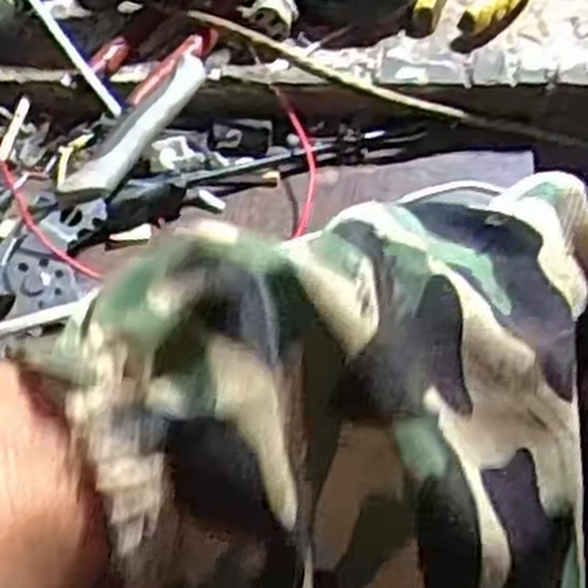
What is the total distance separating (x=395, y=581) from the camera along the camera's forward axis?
258mm

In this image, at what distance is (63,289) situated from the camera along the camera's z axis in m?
0.42

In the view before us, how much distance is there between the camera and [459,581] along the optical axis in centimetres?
26.2

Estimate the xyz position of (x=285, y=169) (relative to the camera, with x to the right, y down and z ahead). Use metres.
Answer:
(-0.004, -0.064, 0.501)

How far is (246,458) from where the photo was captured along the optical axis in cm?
20.9

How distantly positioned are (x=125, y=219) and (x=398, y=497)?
26.2 cm

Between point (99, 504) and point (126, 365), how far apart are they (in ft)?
0.11

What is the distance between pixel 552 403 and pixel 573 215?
0.08 m

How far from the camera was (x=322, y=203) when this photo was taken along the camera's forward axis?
1.626ft

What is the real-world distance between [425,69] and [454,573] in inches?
12.42

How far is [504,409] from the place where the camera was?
270 millimetres

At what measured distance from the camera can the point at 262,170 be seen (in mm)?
498

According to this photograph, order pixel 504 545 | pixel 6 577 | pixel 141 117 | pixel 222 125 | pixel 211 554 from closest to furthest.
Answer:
pixel 6 577 < pixel 211 554 < pixel 504 545 < pixel 141 117 < pixel 222 125

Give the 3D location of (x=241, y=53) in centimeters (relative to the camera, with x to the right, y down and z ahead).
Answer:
(-2.9, -13.0, 52.7)

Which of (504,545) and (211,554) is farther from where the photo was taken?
(504,545)

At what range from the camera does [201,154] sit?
507 millimetres

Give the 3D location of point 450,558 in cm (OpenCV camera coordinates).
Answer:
(4.0, 6.8, 25.9)

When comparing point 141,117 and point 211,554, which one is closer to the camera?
point 211,554

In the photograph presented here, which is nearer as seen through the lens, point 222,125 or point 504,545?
point 504,545

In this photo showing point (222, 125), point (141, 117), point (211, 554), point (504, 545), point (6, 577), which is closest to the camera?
point (6, 577)

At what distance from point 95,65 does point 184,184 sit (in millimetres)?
87

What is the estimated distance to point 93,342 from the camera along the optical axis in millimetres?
228

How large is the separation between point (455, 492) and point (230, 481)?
0.246 ft
